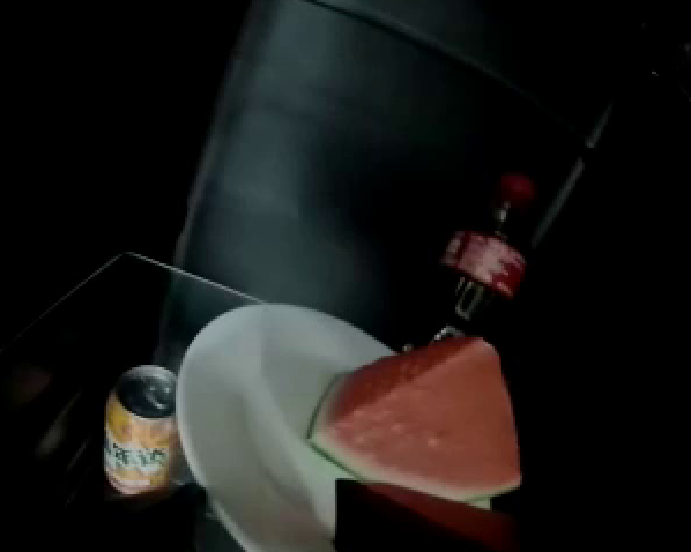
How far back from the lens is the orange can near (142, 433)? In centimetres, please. Roughly 21.2 centimetres
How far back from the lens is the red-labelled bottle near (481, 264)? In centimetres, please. Roughly 23.6 centimetres
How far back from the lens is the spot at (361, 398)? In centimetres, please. Roughly 13.3 centimetres
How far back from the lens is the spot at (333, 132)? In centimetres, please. Roughly 25.8 centimetres
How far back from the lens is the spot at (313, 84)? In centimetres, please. Roughly 24.6 centimetres
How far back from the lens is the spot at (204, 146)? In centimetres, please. Roughly 25.9 centimetres
